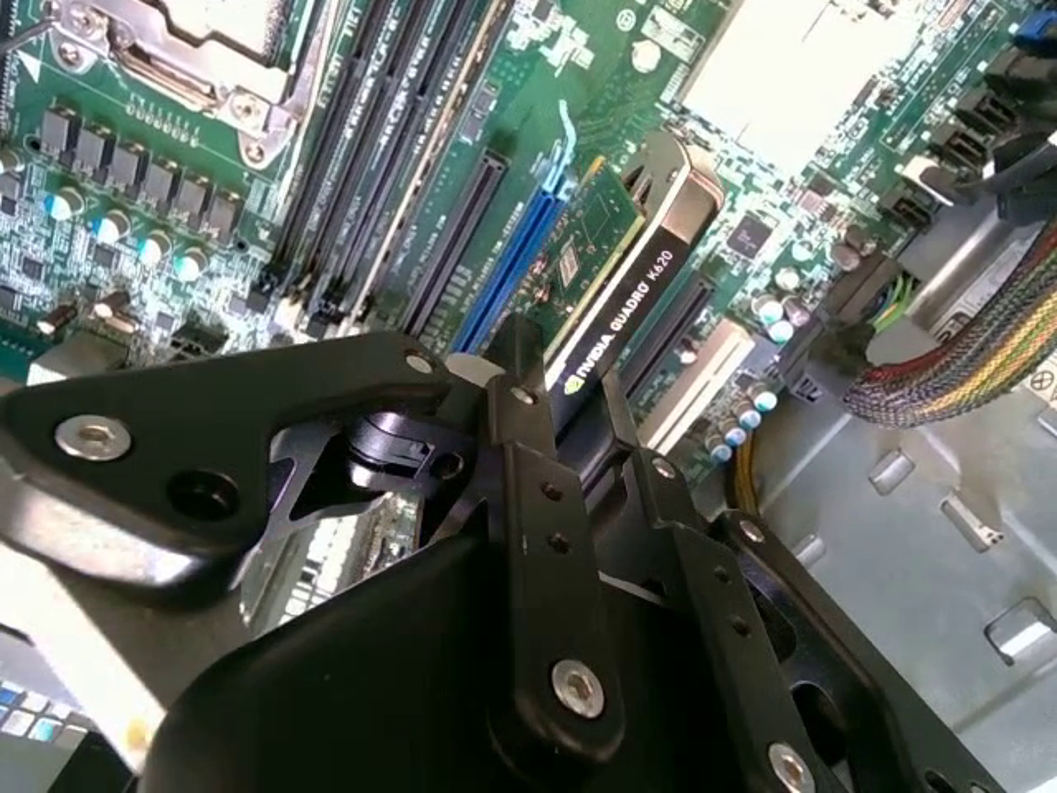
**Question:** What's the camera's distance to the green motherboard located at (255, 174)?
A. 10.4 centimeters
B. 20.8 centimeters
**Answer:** B.

